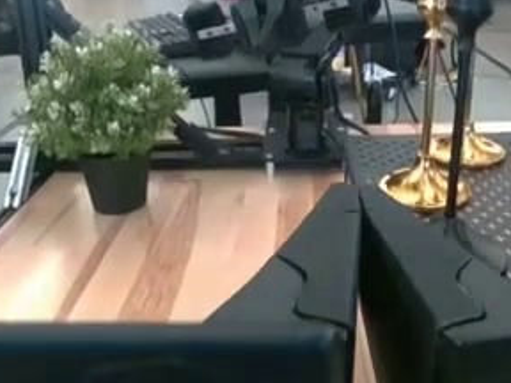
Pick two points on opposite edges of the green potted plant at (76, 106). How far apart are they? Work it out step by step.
Actual size ≈ 14.8 cm
Edge pixels: (28, 86), (156, 139)
Size in the image = √((156 - 28)² + (139 - 86)²) = 139 px
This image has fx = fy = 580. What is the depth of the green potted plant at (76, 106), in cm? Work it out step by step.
Distance from the camera = focal length × actual size / size in the image = 580 × 14.8 / 139 = 61.8 cm
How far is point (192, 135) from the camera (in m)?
0.826
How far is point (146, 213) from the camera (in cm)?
70.3
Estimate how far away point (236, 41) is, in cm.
64.6
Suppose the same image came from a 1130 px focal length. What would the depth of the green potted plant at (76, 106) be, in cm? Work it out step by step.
Distance from the camera = focal length × actual size / size in the image = 1130 × 14.8 / 139 = 120.3 cm
